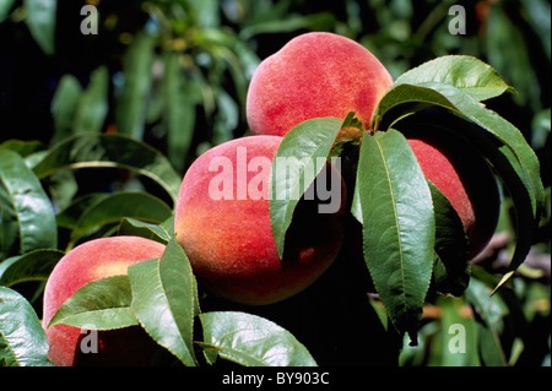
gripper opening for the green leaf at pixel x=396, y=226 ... 3 centimetres.
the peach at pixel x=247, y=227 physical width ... 8 centimetres.
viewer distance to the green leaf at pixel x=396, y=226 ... 34 centimetres.
